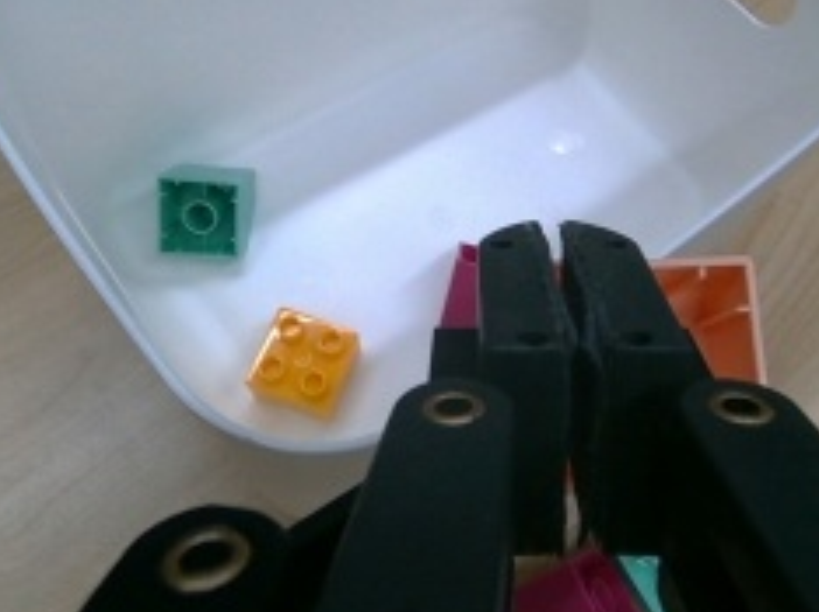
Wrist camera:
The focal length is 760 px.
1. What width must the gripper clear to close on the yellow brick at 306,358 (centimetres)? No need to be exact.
3
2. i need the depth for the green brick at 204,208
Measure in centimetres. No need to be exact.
30
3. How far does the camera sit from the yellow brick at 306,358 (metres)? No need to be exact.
0.28
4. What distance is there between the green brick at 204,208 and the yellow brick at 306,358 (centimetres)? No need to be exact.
7
